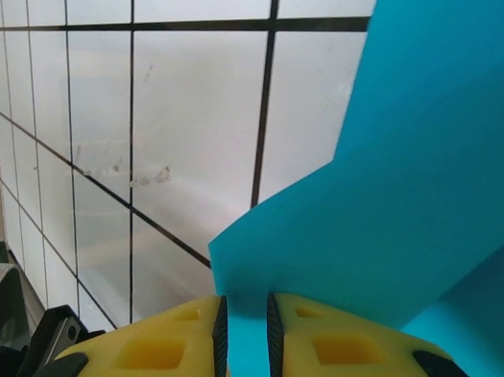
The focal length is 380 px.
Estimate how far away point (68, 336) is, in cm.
17.0
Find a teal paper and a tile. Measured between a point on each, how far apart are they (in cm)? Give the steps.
Teal paper: pixel (433, 179), depth: about 6.6 cm
Tile: pixel (198, 79), depth: about 15.8 cm
Gap across the image: about 6.5 cm
Depth gap = 15.8 - 6.6 = 9.2 cm
Straight-line distance = sqrt(gap across the image^2 + depth gap^2) = sqrt(6.5^2 + 9.2^2) = 11.3 cm
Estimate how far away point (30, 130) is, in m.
0.378
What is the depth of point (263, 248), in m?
0.089
